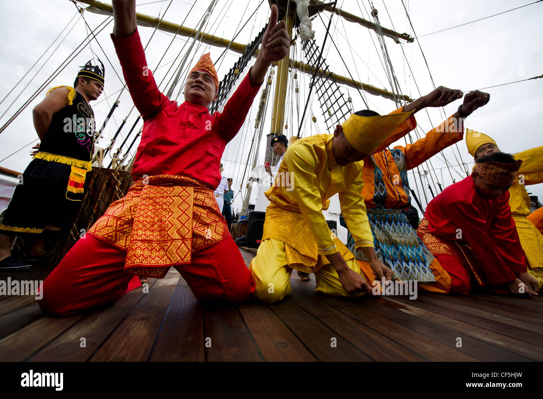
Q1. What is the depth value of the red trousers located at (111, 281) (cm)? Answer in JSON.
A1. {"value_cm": 108}

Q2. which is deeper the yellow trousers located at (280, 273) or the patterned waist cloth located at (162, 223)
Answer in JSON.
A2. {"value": "yellow trousers"}

